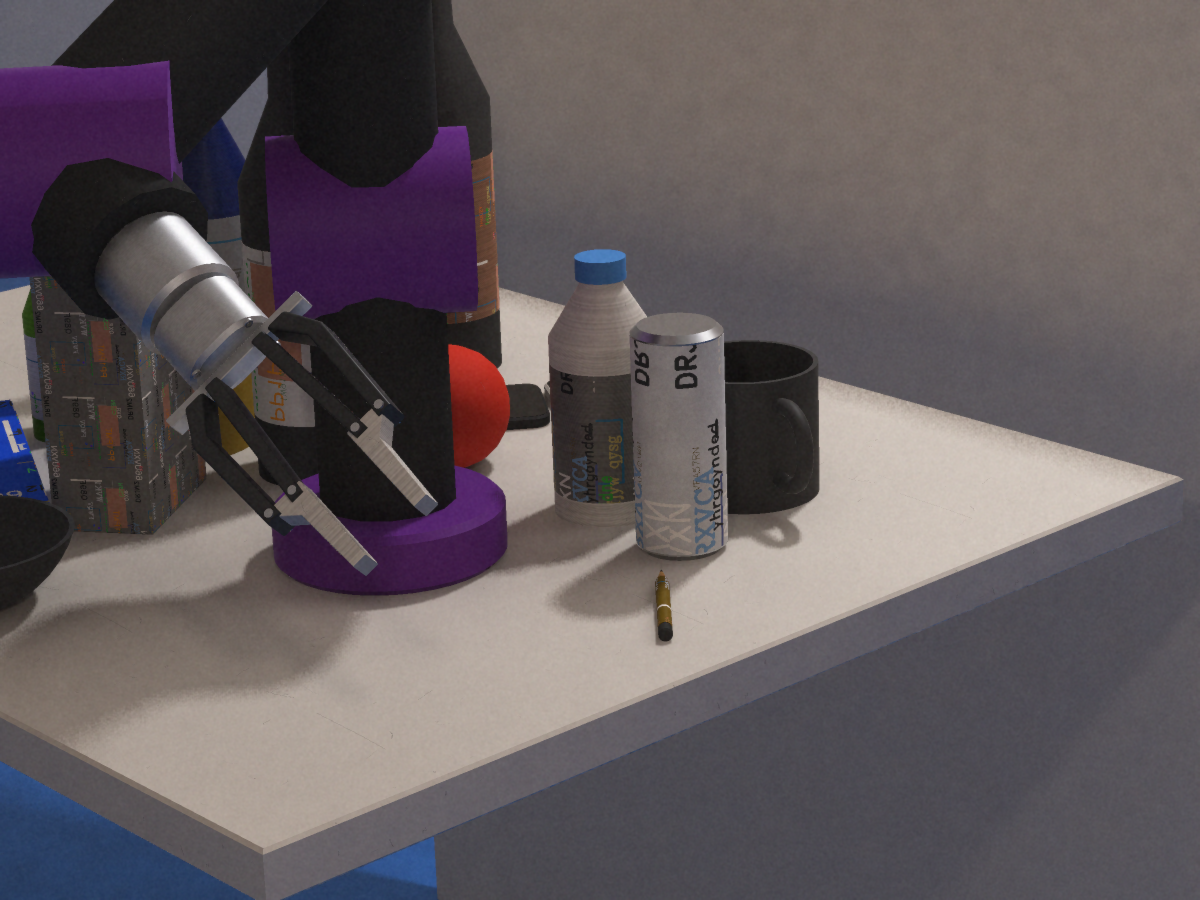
### What's the depth of the bottle at (x=594, y=395) in this frame?
1. 6 ft 2. 4 ft
1

### The pen at (x=663, y=608) is how far from the camera?
1. 5 ft 2. 11 ft
1

### Estimate the camera's range to the can at (x=679, y=435).
1. 3 ft 2. 6 ft 3. 11 ft 4. 22 ft
2

### The spot at (x=248, y=157) — depth?
1. 12 ft 2. 6 ft
2

### How far into the scene is the spot at (x=674, y=252), counting from the camera?
1. 8 ft 2. 3 ft 3. 5 ft
1

### what is distance of the spot at (x=305, y=285) to the camera
Roughly is fine.
5 ft

